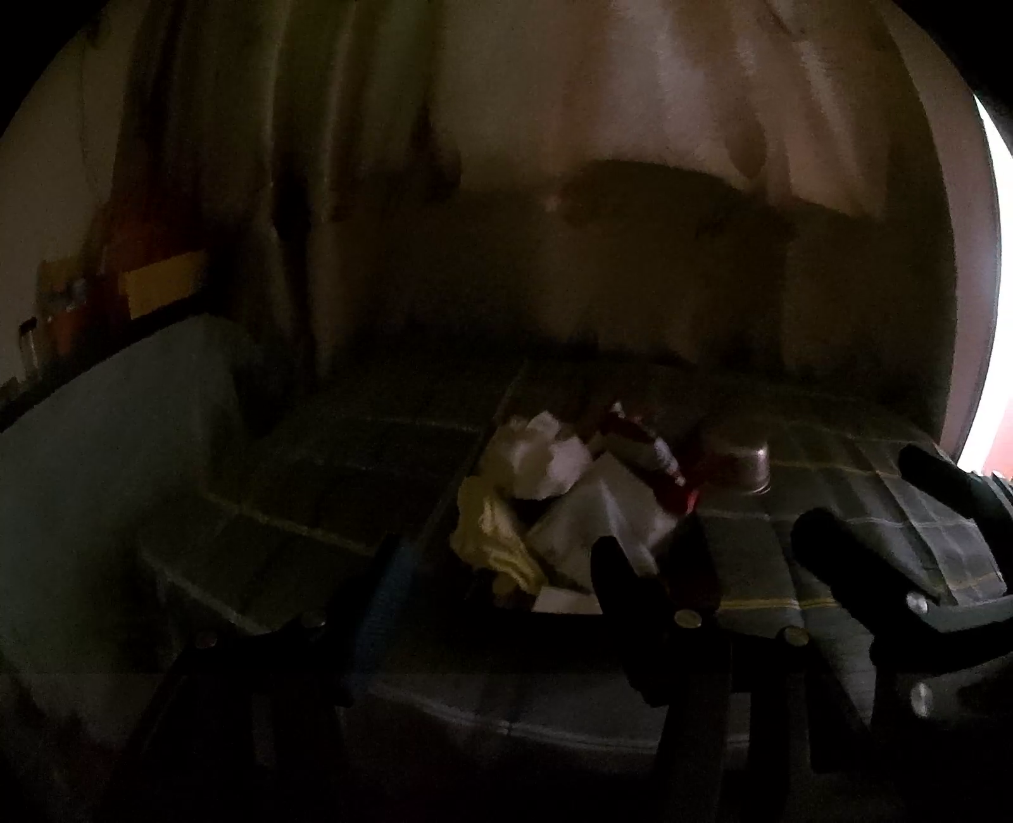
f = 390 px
The longest visible dimension of the yellow cloth at (487, 535) is 8.4 centimeters.
The width across the yellow cloth at (487, 535) works out to 4.4 centimeters.
Measured from the camera, the farther of the small round metal container at (736, 449) and the yellow cloth at (487, 535) is the small round metal container.
